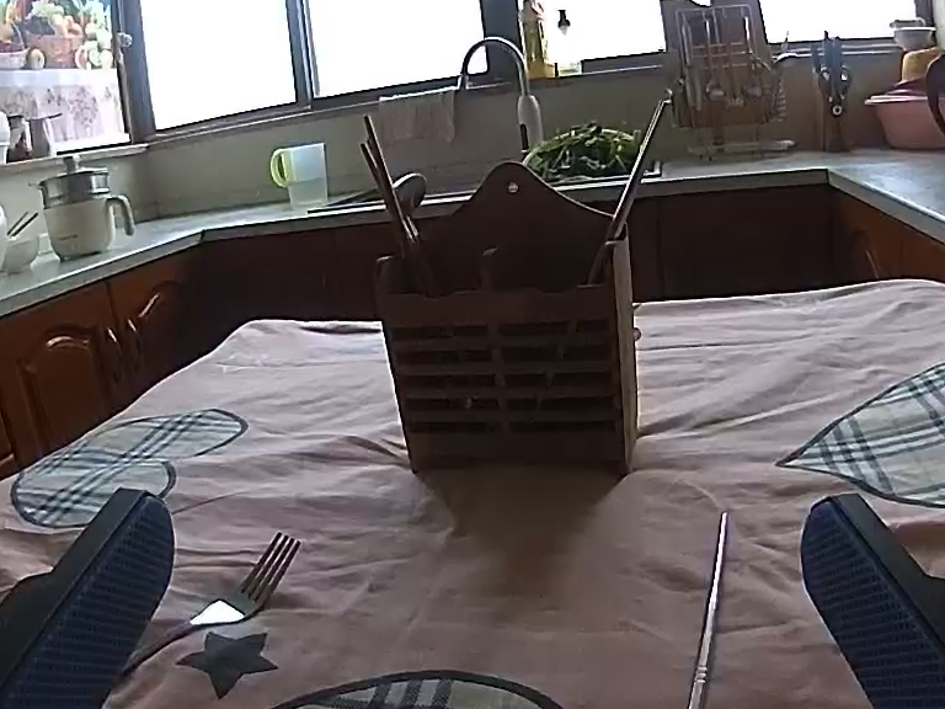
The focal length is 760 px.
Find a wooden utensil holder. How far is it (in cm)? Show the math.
Pixel: (497, 377)
Edge pixels: (393, 373), (634, 355)
Size in the image = sqrt((634 - 393)^2 + (373 - 355)^2) = 242 px
Physical size ≈ 14.8 cm
Depth = focal length * physical size / size in the image = 760 * 14.8 / 242 = 46.5 cm
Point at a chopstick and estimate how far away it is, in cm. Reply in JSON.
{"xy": [701, 671], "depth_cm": 25.3}
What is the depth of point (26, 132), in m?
1.855
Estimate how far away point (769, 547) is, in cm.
33.2
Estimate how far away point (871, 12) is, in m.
1.940
